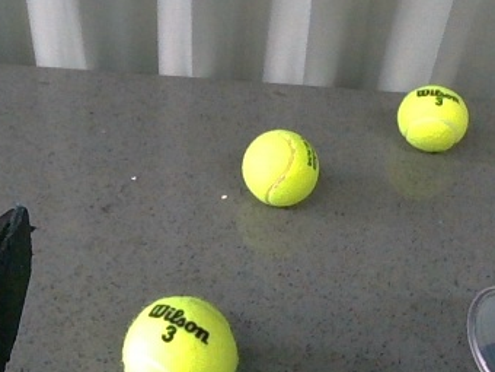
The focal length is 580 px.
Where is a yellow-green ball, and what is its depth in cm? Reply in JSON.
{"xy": [433, 110], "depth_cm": 58.4}
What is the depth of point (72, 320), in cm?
40.6
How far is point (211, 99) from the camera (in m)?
0.682
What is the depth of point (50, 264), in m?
0.449
